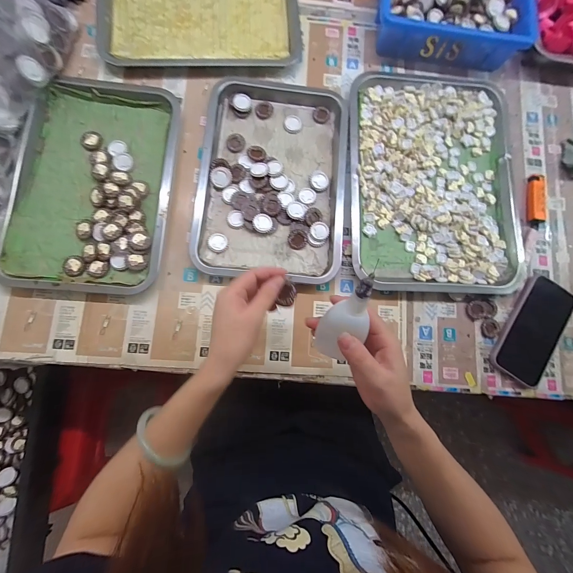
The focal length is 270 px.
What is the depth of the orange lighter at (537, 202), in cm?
42.4
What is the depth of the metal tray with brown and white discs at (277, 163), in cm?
39.7
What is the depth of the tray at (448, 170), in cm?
41.5
